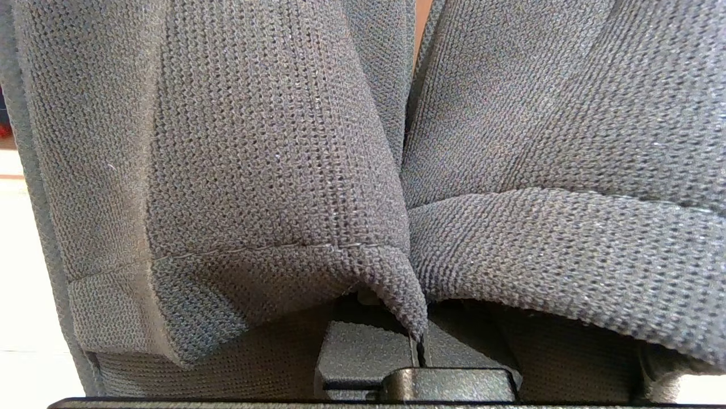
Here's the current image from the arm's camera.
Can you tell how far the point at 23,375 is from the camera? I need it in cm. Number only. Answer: 63.9
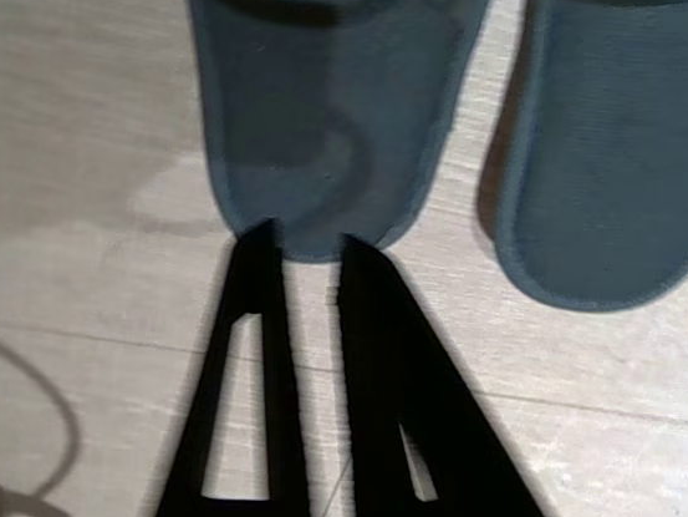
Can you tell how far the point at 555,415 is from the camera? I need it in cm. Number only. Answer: 39.4
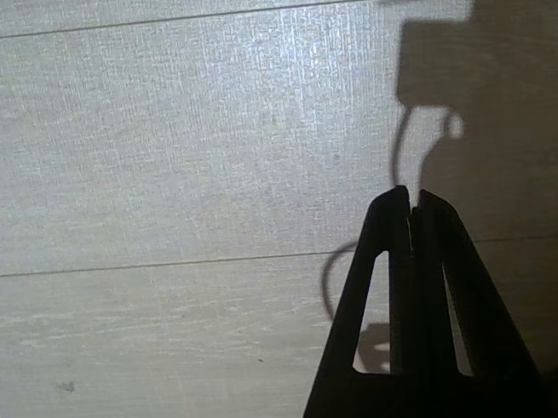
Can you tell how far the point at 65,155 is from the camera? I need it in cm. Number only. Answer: 48.1
